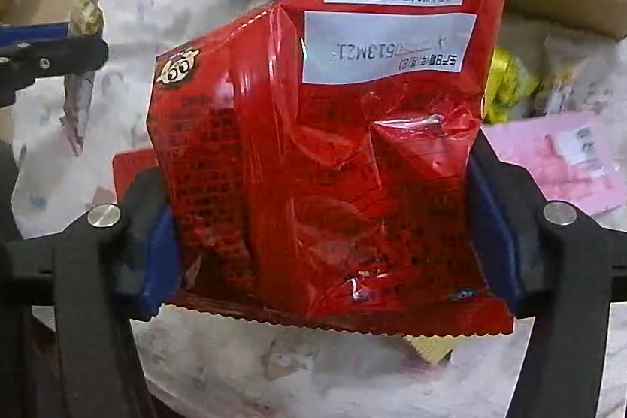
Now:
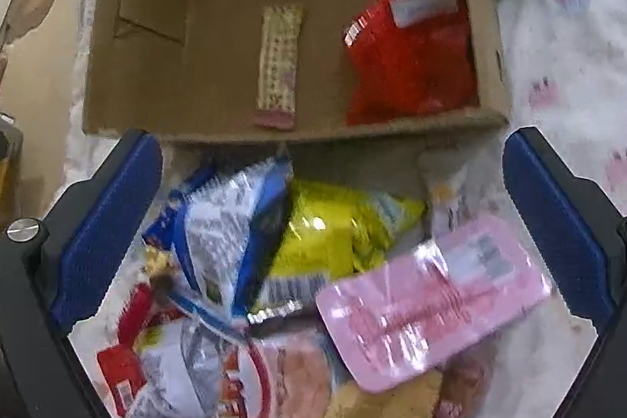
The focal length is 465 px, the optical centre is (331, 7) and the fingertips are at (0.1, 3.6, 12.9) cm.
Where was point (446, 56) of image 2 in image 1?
out of view
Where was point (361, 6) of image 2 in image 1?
out of view
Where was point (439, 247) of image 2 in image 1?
[551, 125]
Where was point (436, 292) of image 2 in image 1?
[550, 163]
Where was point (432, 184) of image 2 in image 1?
[557, 65]
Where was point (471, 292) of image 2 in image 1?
[576, 174]
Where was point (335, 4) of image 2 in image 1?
out of view
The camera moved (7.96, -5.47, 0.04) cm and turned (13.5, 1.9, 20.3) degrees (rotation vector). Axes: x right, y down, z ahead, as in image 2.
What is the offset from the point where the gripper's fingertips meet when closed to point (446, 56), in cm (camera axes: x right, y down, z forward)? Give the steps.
Match in image 1: out of view, so can't triangulate
Depth by eye ~ 27.3 cm
Right of the camera ~ 7.0 cm
Down from the camera ~ 3.0 cm
Offset = (right, down, depth) - fingertips = (7.0, 3.0, 27.3) - (0.1, 3.6, 12.9) = (6.9, -0.6, 14.4) cm
Between the fingers? no
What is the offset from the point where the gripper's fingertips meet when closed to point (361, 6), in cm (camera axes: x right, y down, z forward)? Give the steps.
Match in image 1: out of view, so can't triangulate
Depth by eye ~ 33.8 cm
Right of the camera = (x - centre x) * depth / focal length = (361 - 331) * 33.8 / 465 = 2.2 cm
Down from the camera = (y - centre y) * depth / focal length = (6 - 7) * 33.8 / 465 = -0.1 cm
Offset = (right, down, depth) - fingertips = (2.2, -0.1, 33.8) - (0.1, 3.6, 12.9) = (2.1, -3.7, 20.9) cm
Between the fingers? no
